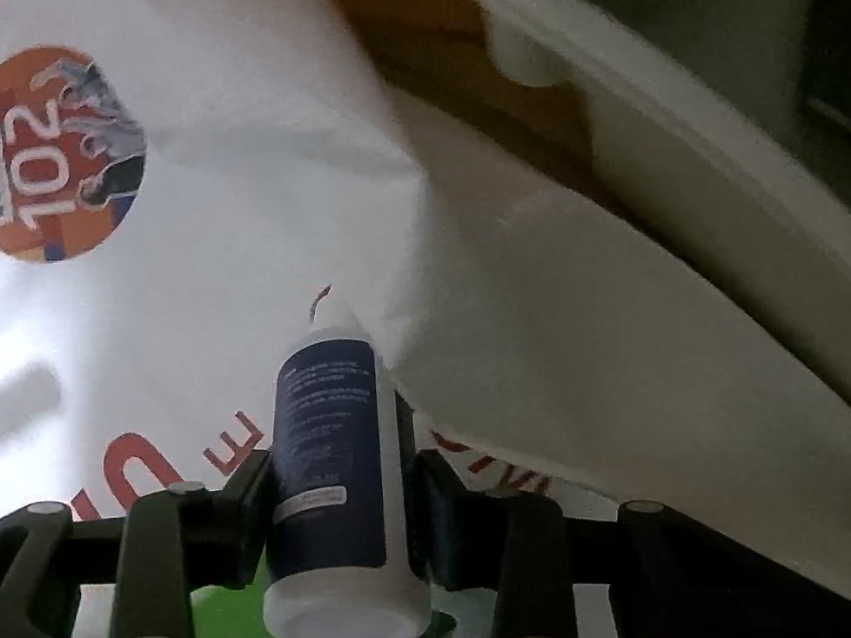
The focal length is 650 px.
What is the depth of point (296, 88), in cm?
12.9
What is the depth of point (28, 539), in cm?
7.6
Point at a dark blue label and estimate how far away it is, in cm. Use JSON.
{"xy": [328, 519], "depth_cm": 10.8}
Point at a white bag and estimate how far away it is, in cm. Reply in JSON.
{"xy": [77, 294], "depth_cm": 22.6}
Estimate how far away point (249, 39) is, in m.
0.134
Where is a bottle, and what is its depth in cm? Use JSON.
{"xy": [343, 585], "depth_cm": 9.8}
